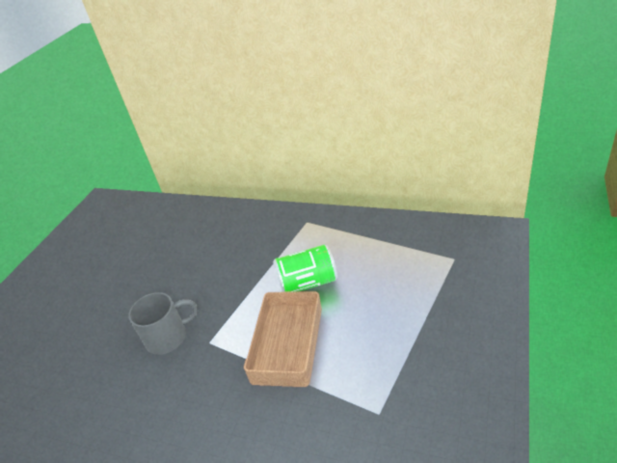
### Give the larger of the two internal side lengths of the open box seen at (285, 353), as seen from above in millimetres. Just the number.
169

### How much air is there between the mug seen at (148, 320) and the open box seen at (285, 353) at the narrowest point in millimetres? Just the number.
122

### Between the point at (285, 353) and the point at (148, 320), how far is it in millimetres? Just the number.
281

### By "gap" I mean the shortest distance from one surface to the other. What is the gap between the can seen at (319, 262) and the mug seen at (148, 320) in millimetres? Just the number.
161

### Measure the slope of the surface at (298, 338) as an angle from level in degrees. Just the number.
0

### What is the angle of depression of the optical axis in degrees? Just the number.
40

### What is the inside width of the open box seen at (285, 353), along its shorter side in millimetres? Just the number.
100

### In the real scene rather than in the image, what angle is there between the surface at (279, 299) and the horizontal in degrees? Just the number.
90

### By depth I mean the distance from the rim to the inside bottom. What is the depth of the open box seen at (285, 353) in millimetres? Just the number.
37

